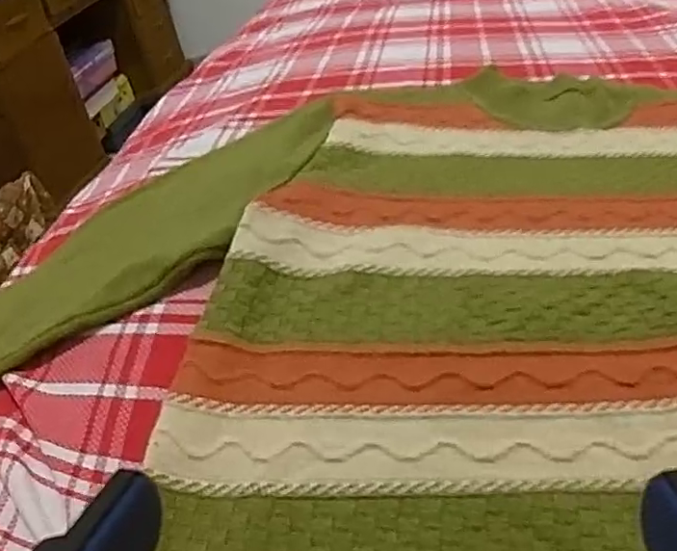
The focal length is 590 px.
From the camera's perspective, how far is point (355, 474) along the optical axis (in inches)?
8.63

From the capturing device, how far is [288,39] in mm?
681

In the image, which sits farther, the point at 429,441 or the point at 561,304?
the point at 561,304

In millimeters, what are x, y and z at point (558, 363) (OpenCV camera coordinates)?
(93, 37, 236)

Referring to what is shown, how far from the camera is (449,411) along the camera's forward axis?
0.231 meters

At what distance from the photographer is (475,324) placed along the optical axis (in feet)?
0.860

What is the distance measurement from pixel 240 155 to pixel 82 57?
1.708 metres

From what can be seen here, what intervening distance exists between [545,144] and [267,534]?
11.96 inches

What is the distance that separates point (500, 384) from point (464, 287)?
61 millimetres

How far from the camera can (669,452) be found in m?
0.193

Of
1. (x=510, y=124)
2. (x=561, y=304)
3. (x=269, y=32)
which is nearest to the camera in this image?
(x=561, y=304)

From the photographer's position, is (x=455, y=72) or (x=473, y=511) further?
(x=455, y=72)

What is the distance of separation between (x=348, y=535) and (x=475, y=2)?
2.274 feet

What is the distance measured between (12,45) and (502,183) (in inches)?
59.73

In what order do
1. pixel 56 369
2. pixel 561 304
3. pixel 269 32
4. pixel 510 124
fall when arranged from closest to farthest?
pixel 561 304 → pixel 56 369 → pixel 510 124 → pixel 269 32

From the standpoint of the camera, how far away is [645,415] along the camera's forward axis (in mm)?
207

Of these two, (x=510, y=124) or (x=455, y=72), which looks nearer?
(x=510, y=124)

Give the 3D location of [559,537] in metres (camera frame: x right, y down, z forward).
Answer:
(0.077, 0.093, 0.183)

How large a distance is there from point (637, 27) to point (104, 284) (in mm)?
592

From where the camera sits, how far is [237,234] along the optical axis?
32.0 cm

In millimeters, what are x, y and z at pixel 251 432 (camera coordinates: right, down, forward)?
(-37, 66, 241)

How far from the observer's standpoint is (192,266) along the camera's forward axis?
321 millimetres

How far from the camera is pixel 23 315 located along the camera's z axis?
33.4cm
